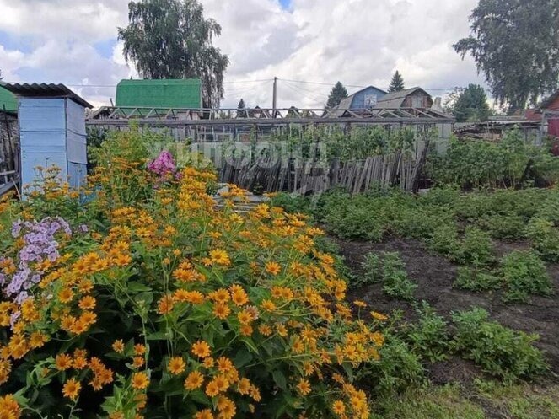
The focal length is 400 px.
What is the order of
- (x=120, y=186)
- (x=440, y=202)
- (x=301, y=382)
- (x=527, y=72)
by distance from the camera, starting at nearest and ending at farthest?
1. (x=301, y=382)
2. (x=120, y=186)
3. (x=440, y=202)
4. (x=527, y=72)

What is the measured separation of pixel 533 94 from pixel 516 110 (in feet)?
6.54

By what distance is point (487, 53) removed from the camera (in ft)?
95.7

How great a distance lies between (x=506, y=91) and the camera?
29773 millimetres

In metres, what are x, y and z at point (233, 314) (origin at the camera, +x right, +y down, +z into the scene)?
(-0.15, 0.33, 1.26)

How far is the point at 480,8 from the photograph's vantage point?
28167 millimetres

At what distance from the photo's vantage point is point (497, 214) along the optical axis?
5653 millimetres

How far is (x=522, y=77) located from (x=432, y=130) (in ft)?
76.0

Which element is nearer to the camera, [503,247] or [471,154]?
[503,247]

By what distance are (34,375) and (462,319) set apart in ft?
7.67

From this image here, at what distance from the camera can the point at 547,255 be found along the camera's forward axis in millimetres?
4340

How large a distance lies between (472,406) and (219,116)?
10.9 meters

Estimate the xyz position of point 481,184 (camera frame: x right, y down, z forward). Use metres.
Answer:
(3.84, -0.49, 8.25)

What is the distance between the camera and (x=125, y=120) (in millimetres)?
9201

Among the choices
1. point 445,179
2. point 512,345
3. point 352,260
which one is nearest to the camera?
point 512,345

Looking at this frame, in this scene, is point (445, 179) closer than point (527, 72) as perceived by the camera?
Yes

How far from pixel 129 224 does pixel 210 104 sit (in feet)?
85.5

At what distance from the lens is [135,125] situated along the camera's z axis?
5.63m

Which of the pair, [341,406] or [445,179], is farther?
[445,179]

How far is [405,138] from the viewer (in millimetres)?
8701

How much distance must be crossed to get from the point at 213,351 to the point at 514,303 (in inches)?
110

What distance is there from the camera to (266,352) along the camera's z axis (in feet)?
4.46

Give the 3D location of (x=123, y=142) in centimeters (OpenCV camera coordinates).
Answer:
(-165, -70, 412)
